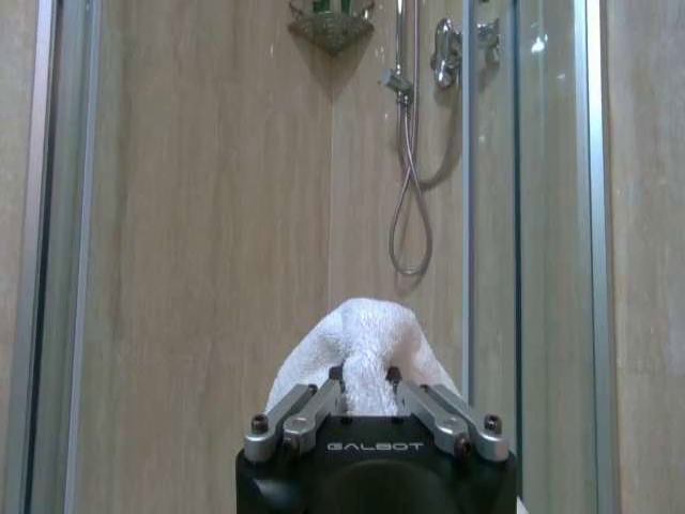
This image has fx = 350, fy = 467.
How far away from the viewer does the surface at (x=407, y=435) sit? Answer: 13.1 cm
What's the range from the camera to the surface at (x=666, y=26)? Answer: 64.2 cm
The surface at (x=469, y=388) further away than the surface at (x=343, y=132)? Answer yes or no. Answer: no
